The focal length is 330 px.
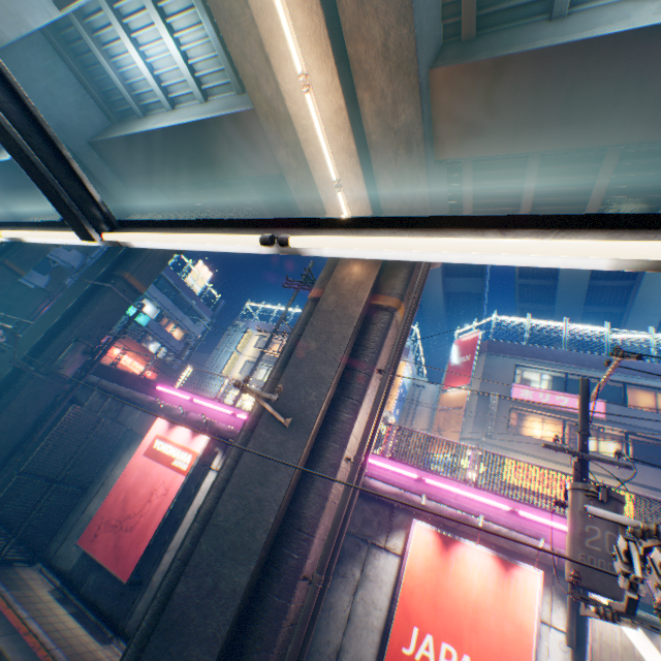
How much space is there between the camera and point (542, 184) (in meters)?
10.2

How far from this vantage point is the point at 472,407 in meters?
20.6

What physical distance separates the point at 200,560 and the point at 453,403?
18.5 metres

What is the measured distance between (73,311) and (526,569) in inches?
752

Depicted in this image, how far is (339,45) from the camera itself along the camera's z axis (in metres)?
6.72

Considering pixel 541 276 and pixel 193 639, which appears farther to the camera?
pixel 541 276

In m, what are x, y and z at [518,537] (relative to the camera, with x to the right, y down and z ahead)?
(4.38, 4.81, 7.67)

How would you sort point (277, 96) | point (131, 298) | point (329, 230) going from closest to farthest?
1. point (329, 230)
2. point (277, 96)
3. point (131, 298)

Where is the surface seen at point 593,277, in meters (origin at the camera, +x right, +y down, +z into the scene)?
(23.21, -4.70, 29.19)

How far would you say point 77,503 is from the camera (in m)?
12.0

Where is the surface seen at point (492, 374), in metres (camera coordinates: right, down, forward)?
(10.41, 2.83, 21.28)

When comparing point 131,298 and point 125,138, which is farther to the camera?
point 131,298

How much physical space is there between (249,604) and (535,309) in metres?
37.6

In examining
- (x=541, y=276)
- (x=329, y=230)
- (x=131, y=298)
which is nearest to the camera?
(x=329, y=230)

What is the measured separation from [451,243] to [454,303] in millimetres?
41616

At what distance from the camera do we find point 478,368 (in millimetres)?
22016

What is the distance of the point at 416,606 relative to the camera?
716 cm

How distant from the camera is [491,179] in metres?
10.6

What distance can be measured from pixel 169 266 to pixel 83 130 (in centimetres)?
2646

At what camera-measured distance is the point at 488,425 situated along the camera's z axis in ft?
61.6

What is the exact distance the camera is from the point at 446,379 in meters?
24.0

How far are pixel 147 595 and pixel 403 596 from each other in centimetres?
753

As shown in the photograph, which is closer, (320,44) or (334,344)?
(320,44)
